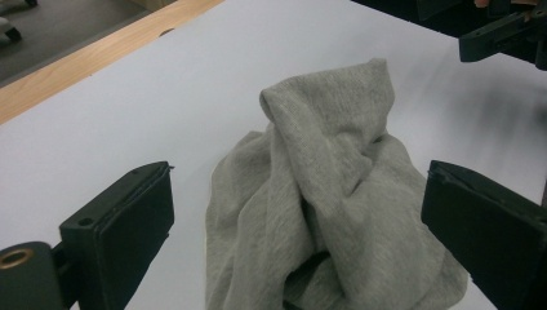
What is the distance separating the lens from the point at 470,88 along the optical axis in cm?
36.7

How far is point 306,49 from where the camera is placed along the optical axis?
15.98 inches

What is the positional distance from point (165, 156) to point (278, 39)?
0.247m

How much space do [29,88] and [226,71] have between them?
26.9 cm

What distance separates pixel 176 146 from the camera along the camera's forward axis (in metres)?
0.301

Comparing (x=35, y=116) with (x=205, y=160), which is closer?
(x=205, y=160)

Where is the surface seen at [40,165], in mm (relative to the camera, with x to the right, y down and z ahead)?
(-238, 11, 284)

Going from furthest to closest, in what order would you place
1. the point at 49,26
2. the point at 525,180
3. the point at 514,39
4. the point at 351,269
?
the point at 49,26 > the point at 525,180 > the point at 514,39 > the point at 351,269

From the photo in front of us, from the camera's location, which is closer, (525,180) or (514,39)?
(514,39)

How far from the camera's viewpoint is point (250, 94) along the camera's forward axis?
1.145 feet

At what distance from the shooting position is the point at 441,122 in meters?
0.332

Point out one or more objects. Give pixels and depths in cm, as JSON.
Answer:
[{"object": "crumpled grey cloth", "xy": [323, 207], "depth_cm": 10.9}]

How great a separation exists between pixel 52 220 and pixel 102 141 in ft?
0.300

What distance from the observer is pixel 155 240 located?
0.080 meters

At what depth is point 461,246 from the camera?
0.254ft

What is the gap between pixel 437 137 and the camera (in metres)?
0.318

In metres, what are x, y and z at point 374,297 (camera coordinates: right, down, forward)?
(0.042, 0.059, 0.115)

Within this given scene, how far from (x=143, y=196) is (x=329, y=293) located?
0.108m
